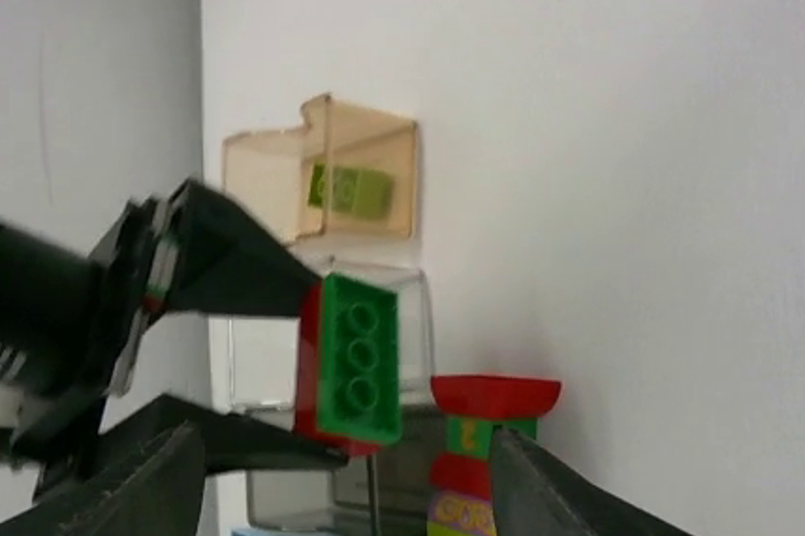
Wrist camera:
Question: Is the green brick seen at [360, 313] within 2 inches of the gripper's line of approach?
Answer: no

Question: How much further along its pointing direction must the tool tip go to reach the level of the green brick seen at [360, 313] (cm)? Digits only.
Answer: 11.9

